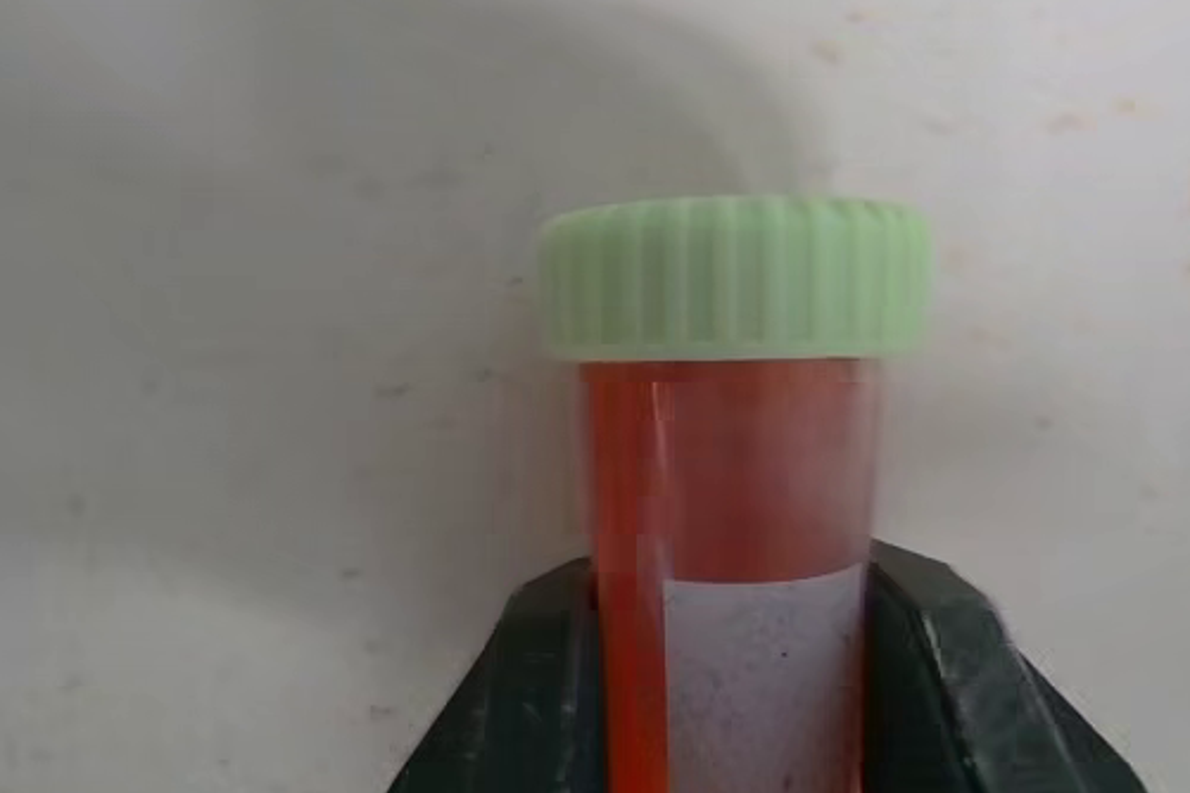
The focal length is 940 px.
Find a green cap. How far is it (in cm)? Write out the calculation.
Pixel: (718, 276)
Edge pixels: (540, 278), (927, 278)
Size in the image = 927 - 540 = 387 px
Physical size: about 3.2 cm
Depth = focal length * physical size / size in the image = 940 * 3.2 / 387 = 7.8 cm
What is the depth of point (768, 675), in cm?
8.0
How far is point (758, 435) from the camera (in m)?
0.075
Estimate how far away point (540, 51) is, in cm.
8.8
